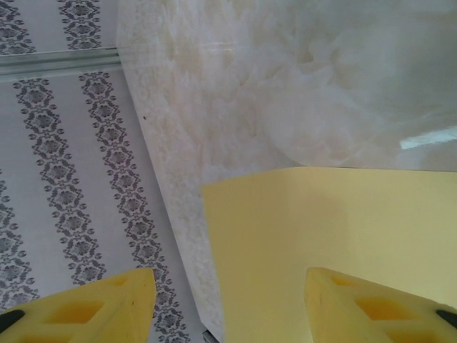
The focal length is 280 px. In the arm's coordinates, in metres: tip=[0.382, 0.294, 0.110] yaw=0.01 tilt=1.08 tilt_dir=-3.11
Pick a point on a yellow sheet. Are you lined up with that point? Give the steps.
Yellow sheet: pixel (381, 226)
Going straight down, the gripper lands at: (410, 203)
Gap right in the image ≈ -0.010 m
Gap up in the image ≈ -0.021 m
Image right, in the arm's axes = (cos(yaw), sin(yaw)) = (cos(0.01), sin(0.01)) = (1.000, 0.010)
Image up, in the arm's axes = (-sin(yaw), cos(yaw)) = (-0.010, 1.000)
Move = gap right × image right + gap up × image up = -0.010 × (1.000, 0.010) + (-0.021) × (-0.010, 1.000) = (-0.010, -0.021) m
New position = tip + move = (0.382, 0.294) + (-0.010, -0.021) = (0.372, 0.273) m
Length of the move = √((-0.010)² + (-0.021)²) = 0.023 m
Lined up (within 0.02 m)? 0.023 ≥ 0.02, so no
